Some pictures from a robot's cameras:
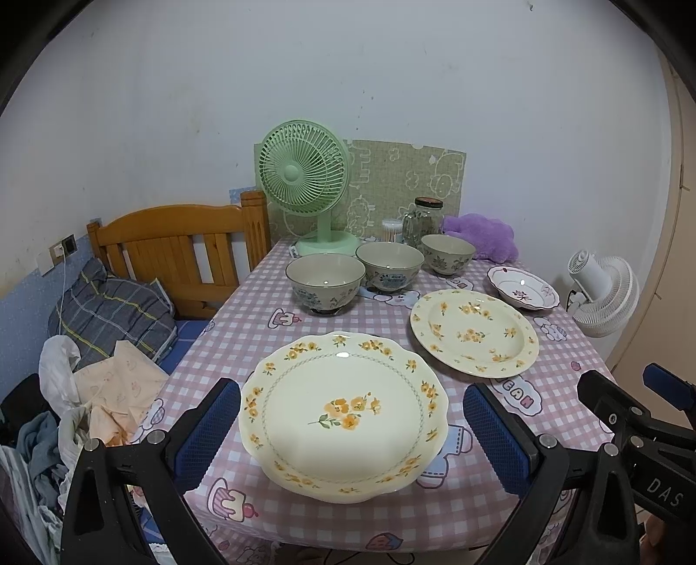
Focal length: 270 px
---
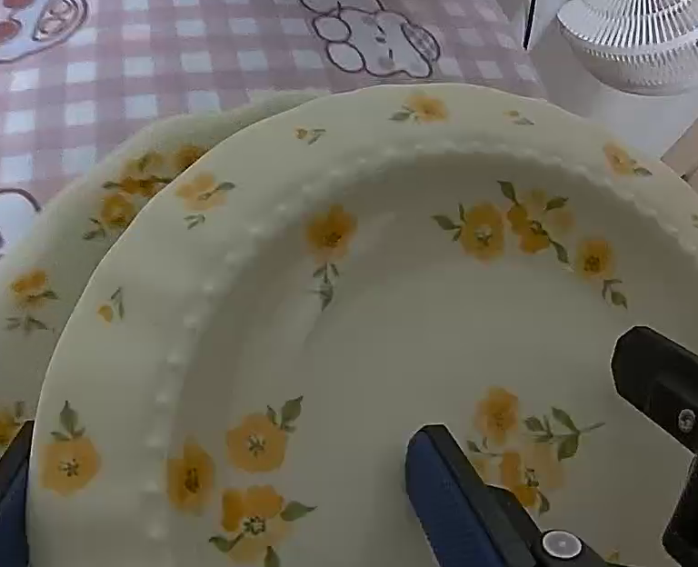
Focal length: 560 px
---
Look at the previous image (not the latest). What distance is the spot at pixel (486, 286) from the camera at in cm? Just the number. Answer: 52.1
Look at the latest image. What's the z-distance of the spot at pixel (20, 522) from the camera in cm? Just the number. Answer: 7.7
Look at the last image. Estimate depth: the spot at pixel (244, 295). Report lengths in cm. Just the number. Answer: 10.9
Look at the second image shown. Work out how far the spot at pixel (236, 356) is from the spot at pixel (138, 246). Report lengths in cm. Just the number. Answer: 3.0
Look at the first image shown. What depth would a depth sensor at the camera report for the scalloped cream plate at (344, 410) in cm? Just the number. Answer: 27.4
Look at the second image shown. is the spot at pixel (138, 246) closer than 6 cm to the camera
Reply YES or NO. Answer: NO
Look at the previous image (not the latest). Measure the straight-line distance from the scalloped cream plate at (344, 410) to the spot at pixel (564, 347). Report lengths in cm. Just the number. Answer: 38.9
